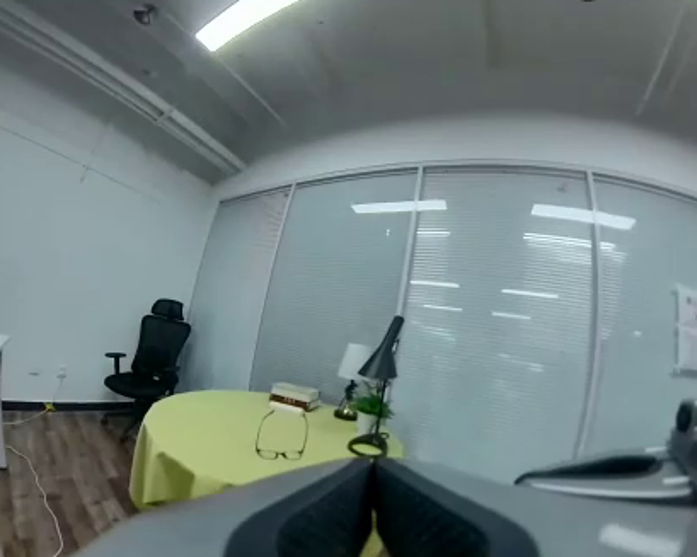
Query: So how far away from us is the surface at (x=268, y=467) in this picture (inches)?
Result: Looks like 21.3 inches.
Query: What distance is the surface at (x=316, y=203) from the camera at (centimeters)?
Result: The camera is 210.5 centimeters from the surface at (x=316, y=203).
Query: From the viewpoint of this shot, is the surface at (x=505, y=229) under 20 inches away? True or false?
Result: False.
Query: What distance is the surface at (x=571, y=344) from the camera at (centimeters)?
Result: It's roughly 102.7 centimeters from the lens.
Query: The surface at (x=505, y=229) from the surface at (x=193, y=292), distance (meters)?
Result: Best guess: 2.877 meters.
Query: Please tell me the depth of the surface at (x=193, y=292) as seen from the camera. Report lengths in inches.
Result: Estimated at 101.5 inches.
